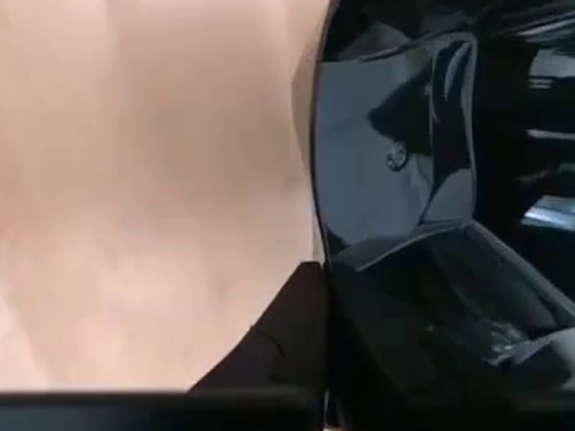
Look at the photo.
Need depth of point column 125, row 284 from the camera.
14.4 cm
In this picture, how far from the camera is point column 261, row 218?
16.0 cm
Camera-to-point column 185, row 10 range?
13.1 cm
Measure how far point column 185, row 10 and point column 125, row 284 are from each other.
7.4 cm
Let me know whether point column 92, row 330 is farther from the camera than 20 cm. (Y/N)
N
